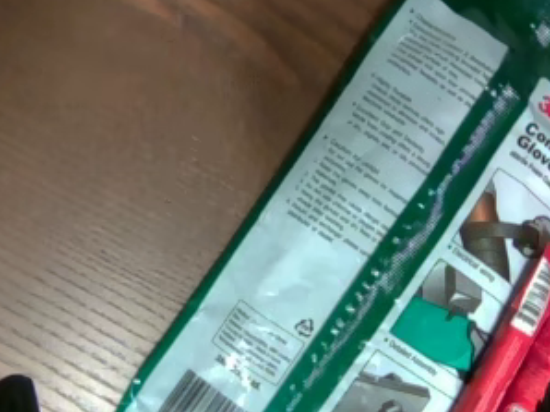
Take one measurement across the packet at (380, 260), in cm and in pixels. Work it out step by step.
Actual size ≈ 11.5 cm
Opposite edges: (274, 181), (486, 338)
Size in pixels = √((486 − 274)² + (338 − 181)²) = 264 px
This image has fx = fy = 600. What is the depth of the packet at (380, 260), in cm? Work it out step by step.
Distance from the camera = focal length × actual size / size in pixels = 600 × 11.5 / 264 = 26.1 cm
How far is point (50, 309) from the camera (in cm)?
26.6
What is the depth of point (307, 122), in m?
0.271
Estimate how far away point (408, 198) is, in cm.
25.8
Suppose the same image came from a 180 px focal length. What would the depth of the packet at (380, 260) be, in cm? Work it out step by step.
Distance from the camera = focal length × actual size / size in pixels = 180 × 11.5 / 264 = 7.8 cm
